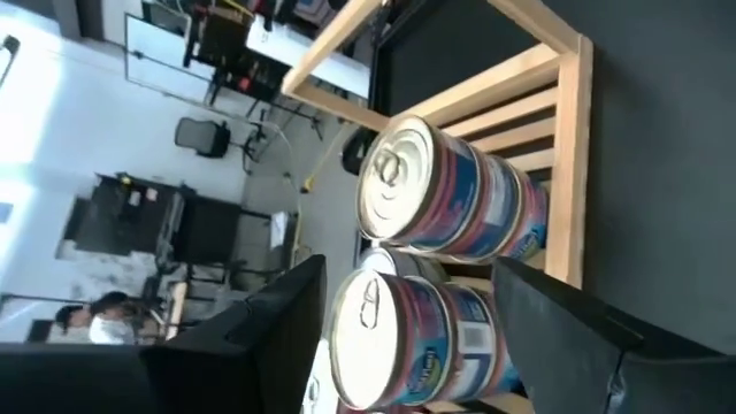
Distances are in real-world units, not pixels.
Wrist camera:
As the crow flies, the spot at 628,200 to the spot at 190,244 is 118 in.
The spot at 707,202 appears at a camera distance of 8 in.
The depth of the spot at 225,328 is 3 in.
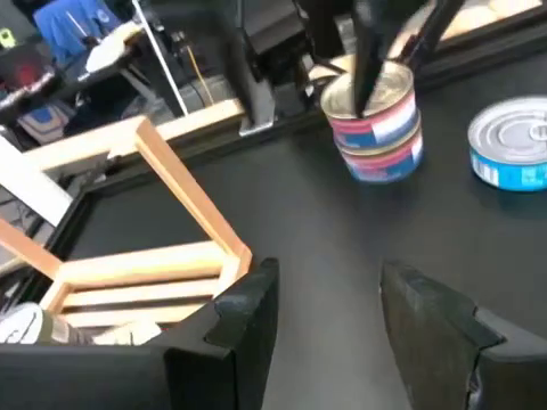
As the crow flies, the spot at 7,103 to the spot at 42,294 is 69 in.
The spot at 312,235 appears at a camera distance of 14 in.
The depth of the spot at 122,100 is 92 in.
